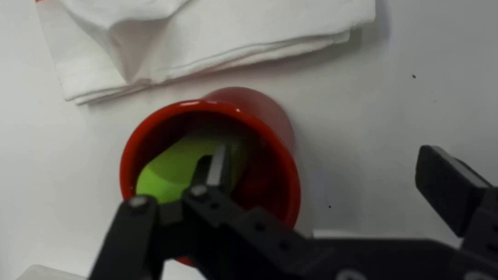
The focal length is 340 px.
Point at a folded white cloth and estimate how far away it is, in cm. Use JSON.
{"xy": [257, 19], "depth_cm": 20.9}
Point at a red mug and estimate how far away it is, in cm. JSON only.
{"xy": [267, 180], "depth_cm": 22.8}
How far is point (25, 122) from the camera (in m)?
0.27
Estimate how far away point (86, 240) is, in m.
0.29
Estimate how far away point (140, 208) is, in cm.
10.4
